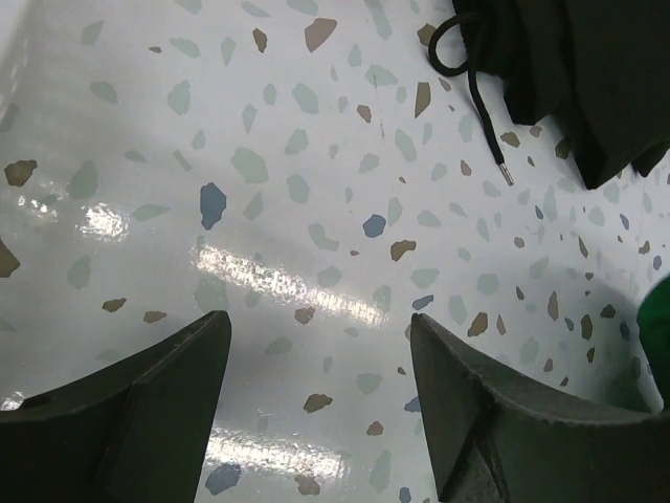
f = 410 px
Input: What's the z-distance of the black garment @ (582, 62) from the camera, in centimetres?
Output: 26.2 cm
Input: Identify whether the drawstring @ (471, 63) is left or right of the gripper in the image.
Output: right
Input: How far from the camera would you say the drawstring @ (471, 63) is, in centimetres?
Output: 26.1 cm
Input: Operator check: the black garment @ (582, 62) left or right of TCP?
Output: right
